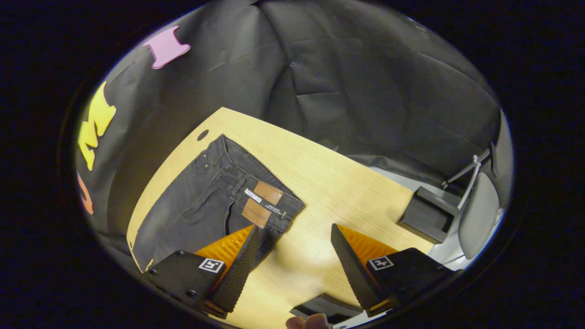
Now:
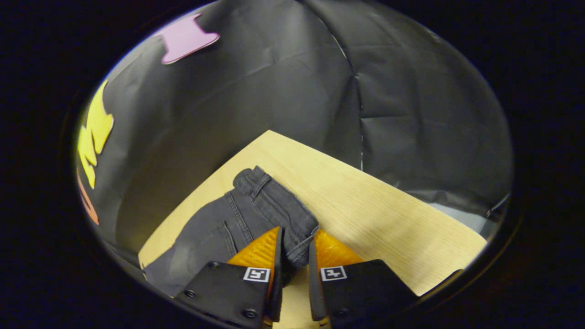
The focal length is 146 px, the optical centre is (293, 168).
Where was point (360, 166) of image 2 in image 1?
[299, 133]
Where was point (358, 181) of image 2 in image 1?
[251, 123]
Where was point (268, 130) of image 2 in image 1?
[222, 107]
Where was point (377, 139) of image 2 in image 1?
[310, 110]
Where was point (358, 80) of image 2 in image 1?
[292, 67]
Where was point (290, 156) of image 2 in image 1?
[229, 119]
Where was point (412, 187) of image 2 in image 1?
[351, 152]
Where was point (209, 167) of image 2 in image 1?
[182, 135]
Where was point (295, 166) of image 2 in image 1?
[229, 122]
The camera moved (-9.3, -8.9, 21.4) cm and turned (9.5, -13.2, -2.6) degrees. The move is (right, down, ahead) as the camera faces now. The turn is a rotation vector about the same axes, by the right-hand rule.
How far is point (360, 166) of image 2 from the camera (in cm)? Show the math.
In image 1: (299, 133)
Lens distortion: too large to triangulate
Depth by eye ≈ 72.8 cm
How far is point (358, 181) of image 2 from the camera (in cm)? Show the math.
In image 1: (251, 123)
Lens distortion: too large to triangulate
Depth by eye ≈ 15.7 cm
